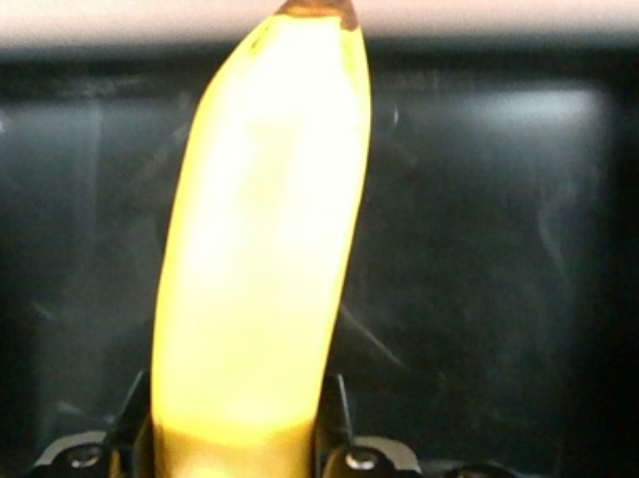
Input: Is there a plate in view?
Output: Nope.
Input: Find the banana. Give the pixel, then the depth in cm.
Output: (261, 263), 12cm
